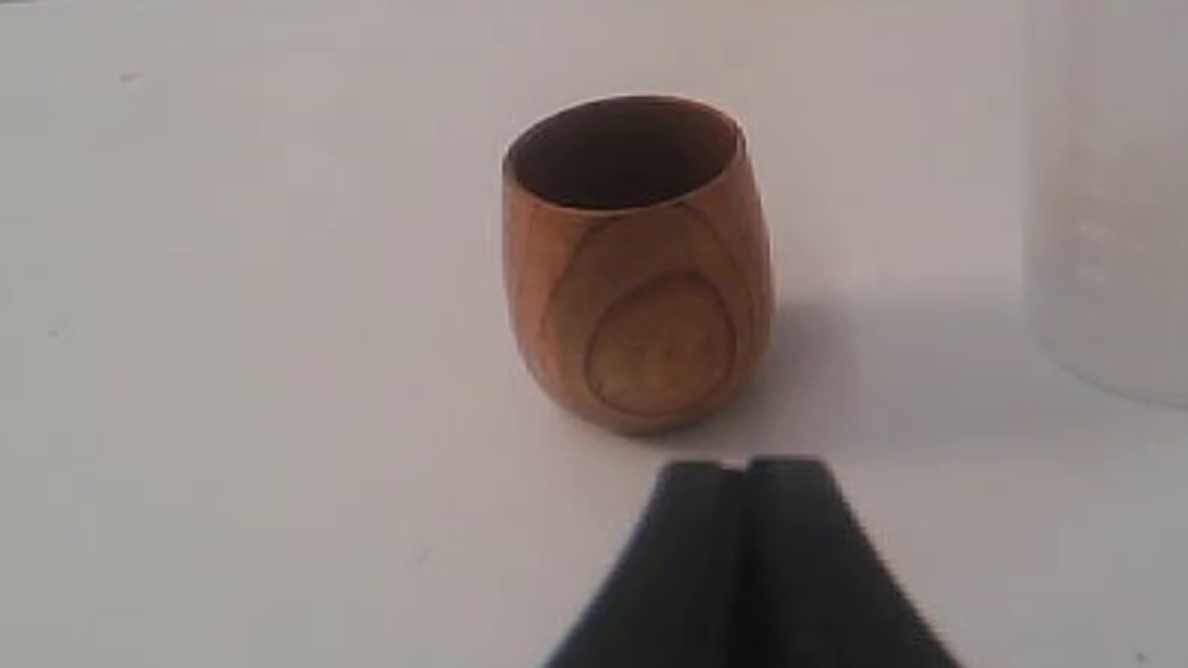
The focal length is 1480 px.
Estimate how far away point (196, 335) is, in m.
0.465
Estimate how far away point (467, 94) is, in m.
0.602
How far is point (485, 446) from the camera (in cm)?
40.9
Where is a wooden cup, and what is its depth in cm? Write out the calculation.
Position in the image: (633, 263)
Edges: (620, 96), (654, 435)
Size in the image = √((654 − 620)² + (435 − 96)²) = 341 px
Real size ≈ 9.4 cm
Distance from the camera = focal length × real size ÷ size in the image = 1480 × 9.4 ÷ 341 = 40.8 cm
